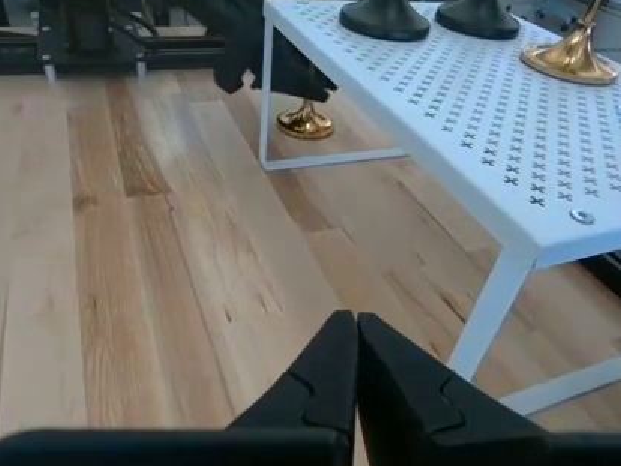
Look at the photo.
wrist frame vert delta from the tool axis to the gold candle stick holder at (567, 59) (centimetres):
up: 6.0
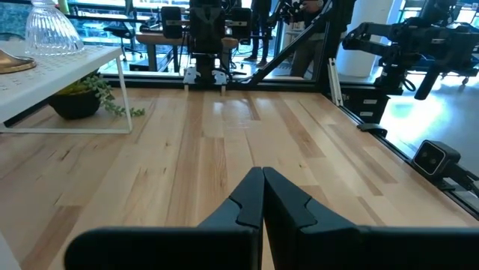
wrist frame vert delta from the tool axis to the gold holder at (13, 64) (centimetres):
up: 4.2
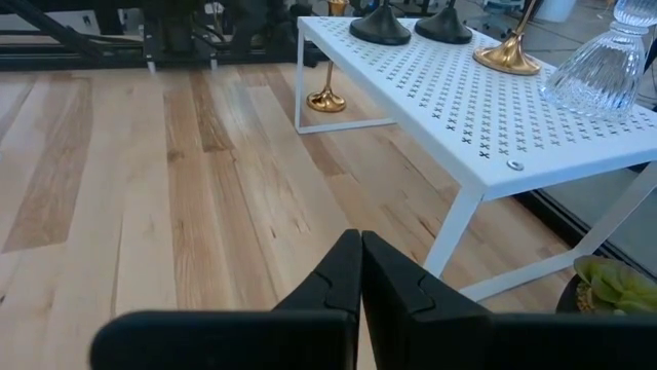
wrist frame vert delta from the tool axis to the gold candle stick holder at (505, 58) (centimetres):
up: 5.9
